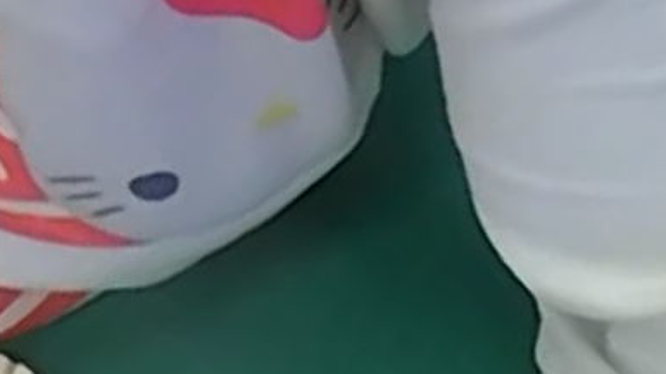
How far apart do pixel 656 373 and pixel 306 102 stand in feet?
0.32

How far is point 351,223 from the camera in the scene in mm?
361

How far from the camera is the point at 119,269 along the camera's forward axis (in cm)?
30.8

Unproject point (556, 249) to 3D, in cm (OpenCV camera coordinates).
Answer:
(4.3, 1.2, 23.8)

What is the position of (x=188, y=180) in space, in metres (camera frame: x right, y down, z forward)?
(-0.029, -0.002, 0.259)

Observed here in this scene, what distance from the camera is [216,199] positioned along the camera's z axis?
0.27m

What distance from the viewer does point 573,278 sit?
0.24 m

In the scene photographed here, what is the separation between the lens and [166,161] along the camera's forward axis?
0.25 metres

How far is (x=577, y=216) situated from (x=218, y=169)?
0.08 m

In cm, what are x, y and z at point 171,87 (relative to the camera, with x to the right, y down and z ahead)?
(-3.0, -1.9, 23.5)

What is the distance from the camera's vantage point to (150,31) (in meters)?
0.22

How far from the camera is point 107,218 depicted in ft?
0.88

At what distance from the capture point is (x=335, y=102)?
260 millimetres

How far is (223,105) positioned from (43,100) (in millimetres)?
33

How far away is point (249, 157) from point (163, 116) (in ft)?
0.09

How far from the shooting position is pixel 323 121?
10.44 inches
